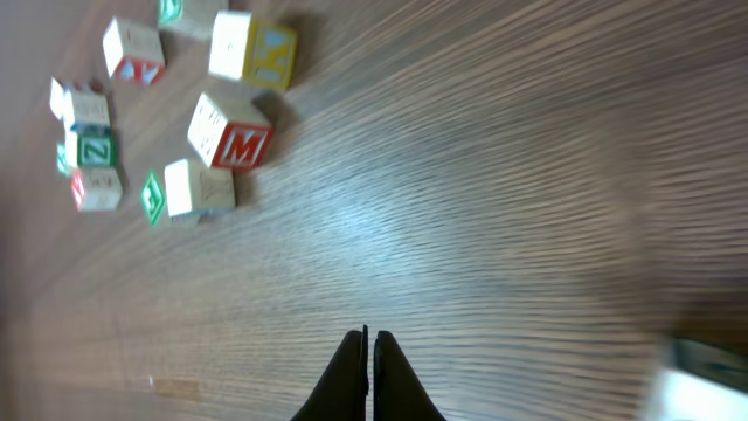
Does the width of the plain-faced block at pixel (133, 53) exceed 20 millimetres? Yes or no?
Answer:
Yes.
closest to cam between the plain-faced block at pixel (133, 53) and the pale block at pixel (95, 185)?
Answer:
The plain-faced block.
